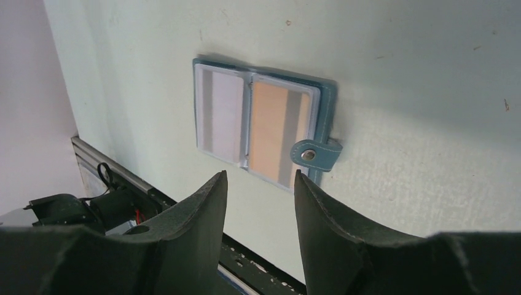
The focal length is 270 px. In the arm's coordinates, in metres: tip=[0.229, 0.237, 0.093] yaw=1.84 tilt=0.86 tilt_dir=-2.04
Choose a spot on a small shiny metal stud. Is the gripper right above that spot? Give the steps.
Small shiny metal stud: at (308, 155)
Spot straight below the gripper: (303, 154)
Offset right in the image ≈ 0.002 m
Offset up in the image ≈ -0.001 m
Image right, in the arm's axes = (cos(yaw), sin(yaw)) = (cos(1.84), sin(1.84)) = (-0.266, 0.964)
Image up, in the arm's axes = (-sin(yaw), cos(yaw)) = (-0.964, -0.266)
Move = offset right × image right + offset up × image up = 0.002 × (-0.266, 0.964) + (-0.001) × (-0.964, -0.266) = (0.000, 0.002) m
New position = tip + move = (0.229, 0.237) + (0.000, 0.002) = (0.229, 0.239) m
Length of the move = √(0.000² + 0.002²) = 0.002 m
Lined up (within 0.02 m)? 0.002 < 0.02, so yes
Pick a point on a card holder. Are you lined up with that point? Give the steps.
Card holder: at (265, 109)
Spot straight below the gripper: (303, 154)
Offset right in the image ≈ -0.055 m
Offset up in the image ≈ 0.020 m
Image right, in the arm's axes = (cos(yaw), sin(yaw)) = (cos(1.84), sin(1.84)) = (-0.266, 0.964)
Image up, in the arm's axes = (-sin(yaw), cos(yaw)) = (-0.964, -0.266)
Move = offset right × image right + offset up × image up = -0.055 × (-0.266, 0.964) + 0.020 × (-0.964, -0.266) = (-0.005, -0.058) m
New position = tip + move = (0.229, 0.237) + (-0.005, -0.058) = (0.224, 0.179) m
Length of the move = √((-0.005)² + (-0.058)²) = 0.058 m
Lined up (within 0.02 m)? 0.058 ≥ 0.02, so no
